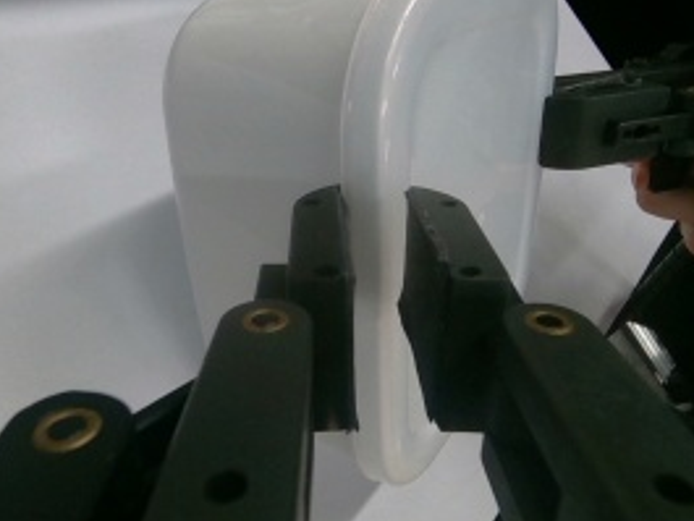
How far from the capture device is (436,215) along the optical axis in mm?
103

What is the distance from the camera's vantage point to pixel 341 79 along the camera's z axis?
0.12 m

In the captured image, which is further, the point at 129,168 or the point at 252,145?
the point at 129,168

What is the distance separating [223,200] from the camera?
159 mm

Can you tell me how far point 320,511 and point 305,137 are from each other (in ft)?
0.40

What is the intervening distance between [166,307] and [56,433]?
0.400 ft

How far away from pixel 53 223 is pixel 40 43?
66 mm

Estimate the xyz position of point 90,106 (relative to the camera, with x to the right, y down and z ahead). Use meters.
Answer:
(-0.086, -0.052, 0.188)

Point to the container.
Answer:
(438, 174)

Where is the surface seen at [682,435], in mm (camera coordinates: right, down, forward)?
(33, 17, 56)

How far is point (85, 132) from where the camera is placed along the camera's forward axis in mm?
183

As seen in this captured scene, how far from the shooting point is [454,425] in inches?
3.50

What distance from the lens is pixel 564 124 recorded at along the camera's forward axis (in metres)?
0.18

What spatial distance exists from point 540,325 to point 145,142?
0.530 feet

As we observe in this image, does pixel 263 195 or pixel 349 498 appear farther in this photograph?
pixel 349 498

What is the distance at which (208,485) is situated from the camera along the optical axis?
51 millimetres

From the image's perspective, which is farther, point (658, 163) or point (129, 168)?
point (658, 163)

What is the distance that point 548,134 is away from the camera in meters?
0.19
